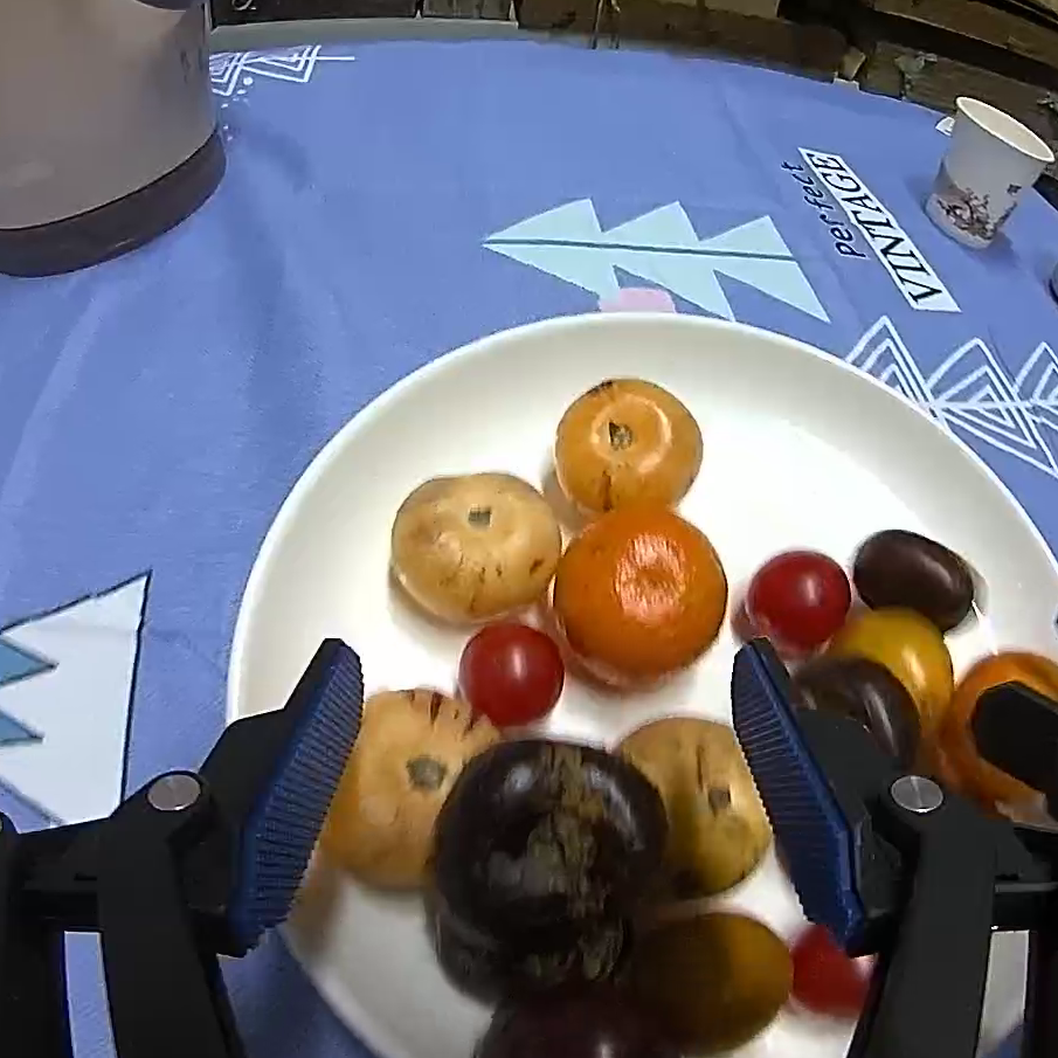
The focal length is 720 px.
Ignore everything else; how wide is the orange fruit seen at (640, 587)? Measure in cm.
4.4
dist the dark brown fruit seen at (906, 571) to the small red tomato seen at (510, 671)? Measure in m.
0.110
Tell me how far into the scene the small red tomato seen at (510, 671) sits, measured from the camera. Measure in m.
0.171
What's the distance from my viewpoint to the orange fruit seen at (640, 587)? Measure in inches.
6.8
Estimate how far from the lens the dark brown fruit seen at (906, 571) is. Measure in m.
0.179
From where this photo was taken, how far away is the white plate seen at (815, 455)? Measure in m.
0.249
